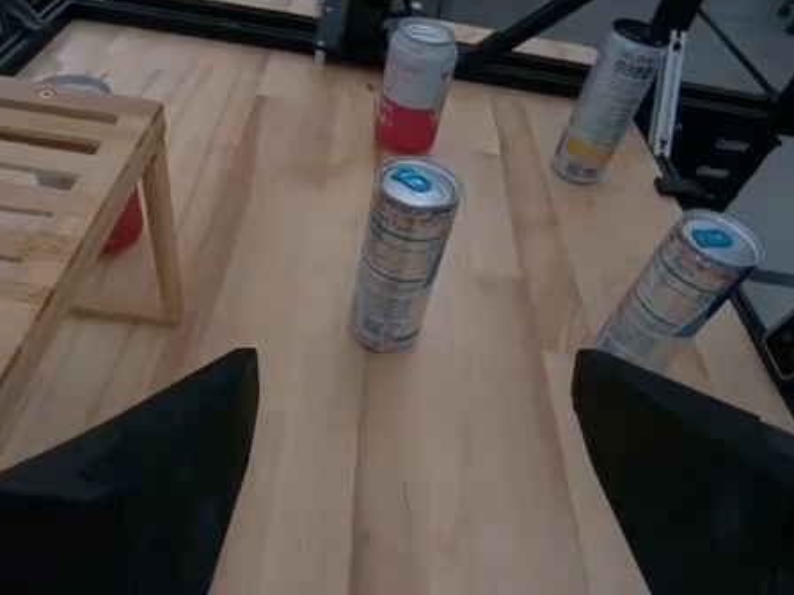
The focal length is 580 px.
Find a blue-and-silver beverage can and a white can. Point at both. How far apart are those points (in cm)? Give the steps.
Blue-and-silver beverage can: at (707, 256), depth ≈ 34.3 cm
White can: at (423, 43), depth ≈ 52.6 cm
Difference across the image ≈ 25.6 cm
Depth difference = 52.6 − 34.3 = 18.3 cm
Distance = √(difference across the image² + depth difference²) = √(25.6² + 18.3²) = 31.5 cm
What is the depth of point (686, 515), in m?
0.075
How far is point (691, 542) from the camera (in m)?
0.074
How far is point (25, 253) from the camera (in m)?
0.217
